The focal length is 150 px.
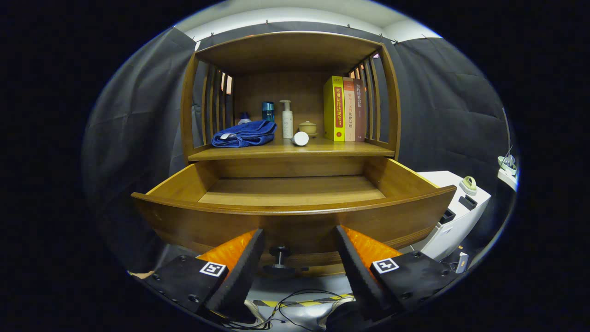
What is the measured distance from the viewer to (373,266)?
0.06 m

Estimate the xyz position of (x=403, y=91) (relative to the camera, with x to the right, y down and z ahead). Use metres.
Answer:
(0.694, -0.619, 0.680)

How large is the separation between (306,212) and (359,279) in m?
0.09

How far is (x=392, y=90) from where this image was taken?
27.5 cm

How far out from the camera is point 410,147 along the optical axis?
80.0 centimetres

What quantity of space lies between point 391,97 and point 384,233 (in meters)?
0.36

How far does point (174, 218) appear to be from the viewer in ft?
0.46

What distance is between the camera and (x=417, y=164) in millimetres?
838

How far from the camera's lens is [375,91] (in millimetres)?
356

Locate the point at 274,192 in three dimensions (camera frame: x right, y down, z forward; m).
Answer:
(-0.064, 0.062, 0.386)

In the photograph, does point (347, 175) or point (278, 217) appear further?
point (347, 175)

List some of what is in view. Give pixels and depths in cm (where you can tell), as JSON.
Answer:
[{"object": "small dark round knob", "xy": [279, 259]}, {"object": "brown wooden drawer", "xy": [295, 216], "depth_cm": 13.6}]

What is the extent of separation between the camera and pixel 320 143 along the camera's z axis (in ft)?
1.43

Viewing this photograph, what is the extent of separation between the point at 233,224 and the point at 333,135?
458 mm

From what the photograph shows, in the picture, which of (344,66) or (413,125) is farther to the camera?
(413,125)

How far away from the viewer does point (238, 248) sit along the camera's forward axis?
101 millimetres

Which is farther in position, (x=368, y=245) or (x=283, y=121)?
(x=283, y=121)

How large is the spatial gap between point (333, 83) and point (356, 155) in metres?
0.32
